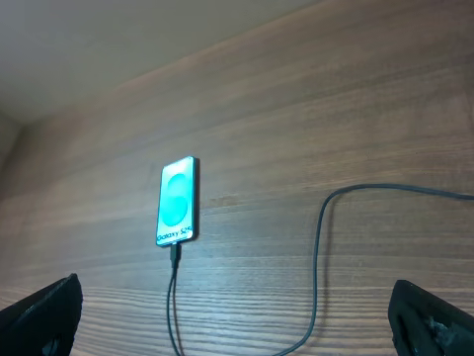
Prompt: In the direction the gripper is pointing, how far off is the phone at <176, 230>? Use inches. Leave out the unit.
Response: 12.8

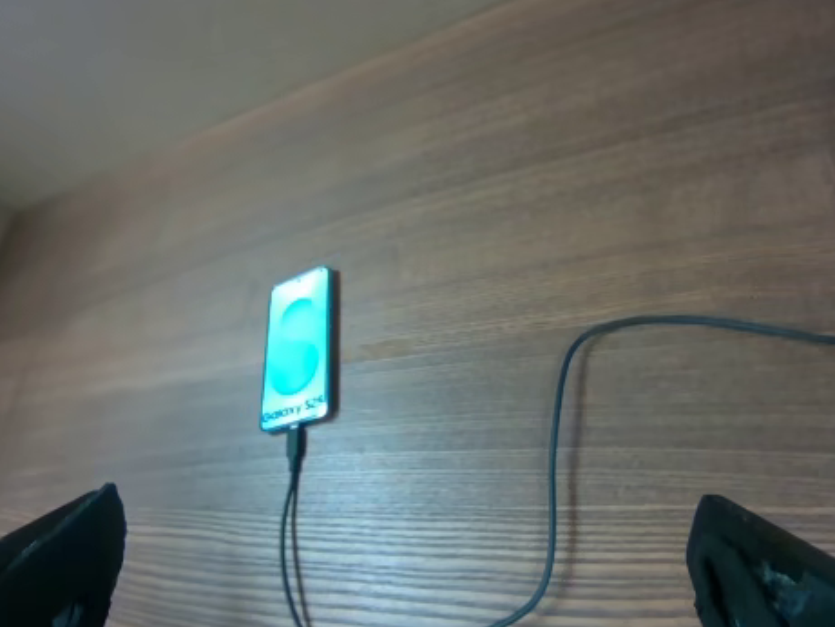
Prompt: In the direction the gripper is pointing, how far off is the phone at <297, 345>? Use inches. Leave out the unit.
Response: 14.7

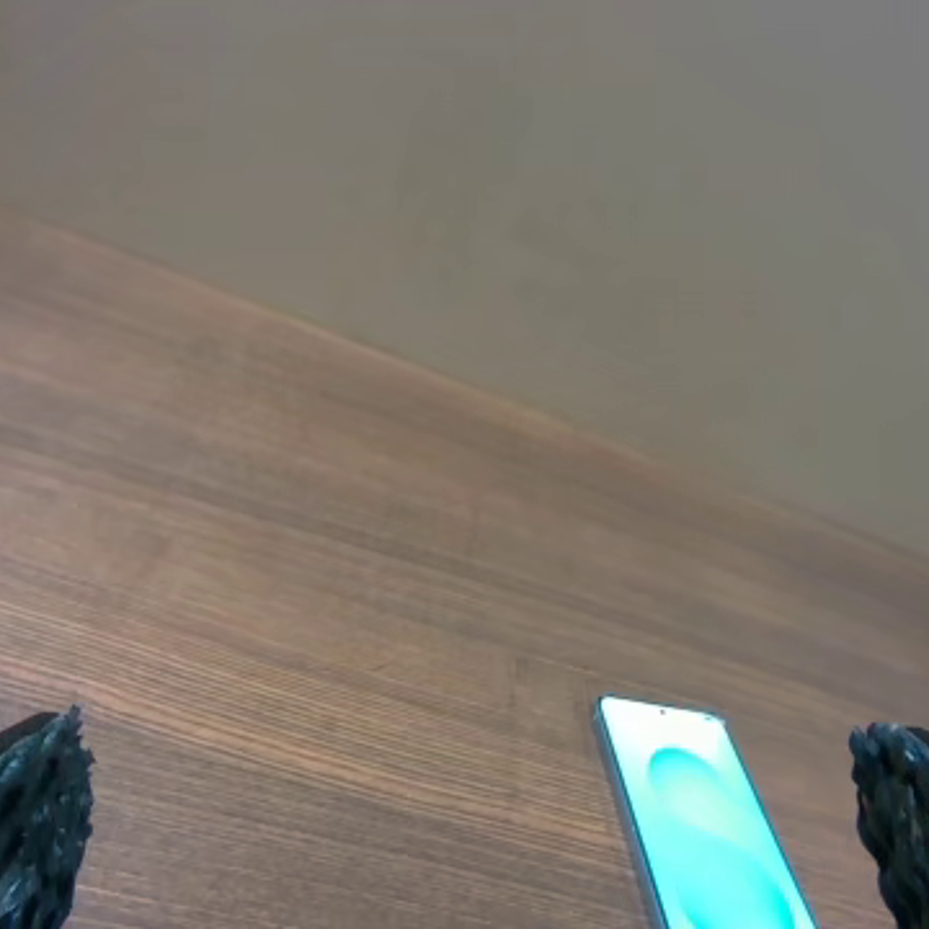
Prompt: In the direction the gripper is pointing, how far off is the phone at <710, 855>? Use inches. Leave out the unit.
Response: 6.2

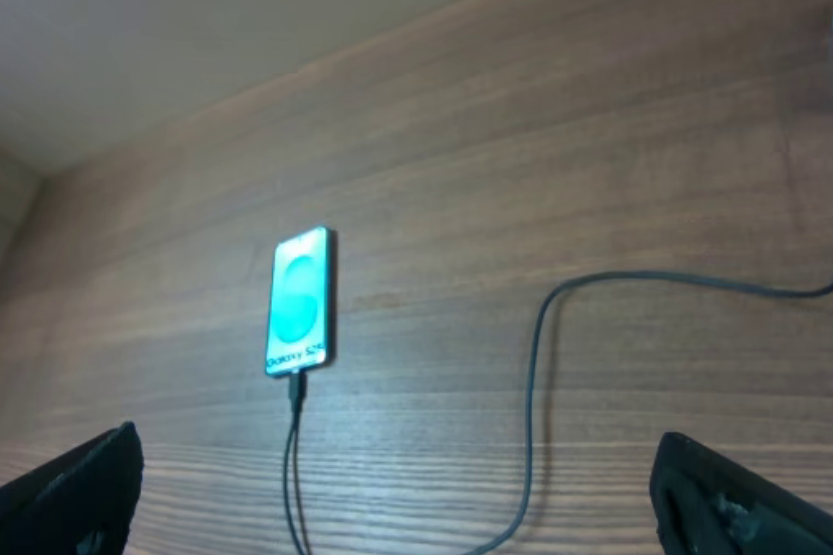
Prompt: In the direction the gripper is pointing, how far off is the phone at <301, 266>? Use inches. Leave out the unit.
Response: 15.8

